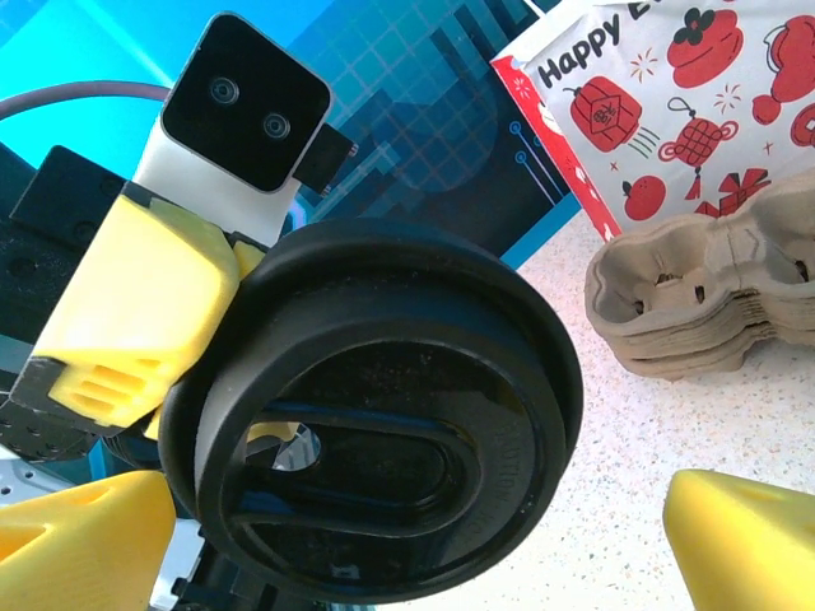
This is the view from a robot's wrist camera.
Query: Vertically, in the tool's frame, how far is it from the tool tip's line to the black lid at pixel column 383, row 421? Roughly is fine.
Result: Up: 19 millimetres.
Query: what's the side-to-side gap from the fingers to the black lid at pixel column 383, row 421
Roughly is fine.
Result: Left: 6 millimetres.
